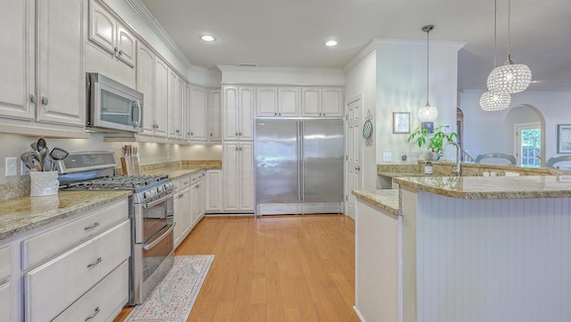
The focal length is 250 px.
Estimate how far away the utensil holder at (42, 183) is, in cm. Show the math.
Edges: (30, 183), (59, 183)
Physical span ≈ 18.2 cm
Span in pixels = 59 - 30 = 29 px
Depth = focal length × physical span / span in pixels = 250 × 18.2 / 29 = 156.9 cm
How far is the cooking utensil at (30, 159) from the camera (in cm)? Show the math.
Edges: (20, 159), (40, 159)
Physical span ≈ 12.8 cm
Span in pixels = 40 - 20 = 20 px
Depth = focal length × physical span / span in pixels = 250 × 12.8 / 20 = 160.0 cm
